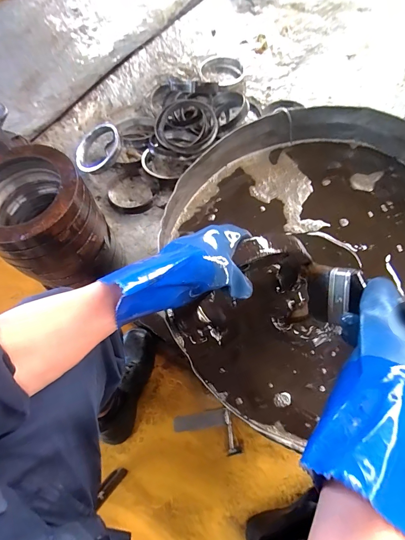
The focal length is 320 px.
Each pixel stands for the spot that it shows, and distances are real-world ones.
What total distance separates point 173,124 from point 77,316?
91.5 centimetres

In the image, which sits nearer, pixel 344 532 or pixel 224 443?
pixel 344 532

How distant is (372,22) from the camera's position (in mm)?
1275

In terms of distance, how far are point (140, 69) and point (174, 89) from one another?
0.32 meters

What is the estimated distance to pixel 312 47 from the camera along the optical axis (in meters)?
1.22

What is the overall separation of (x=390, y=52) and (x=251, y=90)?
0.56 m

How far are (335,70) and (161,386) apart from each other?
122.4cm

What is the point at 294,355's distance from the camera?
1.635 ft

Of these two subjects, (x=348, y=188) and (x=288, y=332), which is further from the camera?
(x=348, y=188)

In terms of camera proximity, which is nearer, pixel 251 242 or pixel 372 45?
pixel 251 242

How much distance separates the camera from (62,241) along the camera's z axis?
0.61m

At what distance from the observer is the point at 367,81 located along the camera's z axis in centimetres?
112.1

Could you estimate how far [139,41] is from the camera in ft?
4.39

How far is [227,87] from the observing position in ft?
3.68

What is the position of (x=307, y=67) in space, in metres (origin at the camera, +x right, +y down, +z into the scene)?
(0.389, -0.751, 1.180)

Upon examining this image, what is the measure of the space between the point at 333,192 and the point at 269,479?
62.8cm

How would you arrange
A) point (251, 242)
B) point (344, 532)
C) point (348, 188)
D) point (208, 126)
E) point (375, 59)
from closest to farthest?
point (344, 532) → point (251, 242) → point (348, 188) → point (208, 126) → point (375, 59)

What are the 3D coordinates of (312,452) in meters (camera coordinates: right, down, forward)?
(0.090, 0.149, 0.260)

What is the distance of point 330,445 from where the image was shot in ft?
0.85

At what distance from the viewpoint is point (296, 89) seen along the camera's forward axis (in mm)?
1144

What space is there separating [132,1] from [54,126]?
2.783 ft

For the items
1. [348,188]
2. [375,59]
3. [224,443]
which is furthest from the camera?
[375,59]

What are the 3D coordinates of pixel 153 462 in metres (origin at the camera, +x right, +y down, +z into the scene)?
(-0.113, 0.447, 0.736)
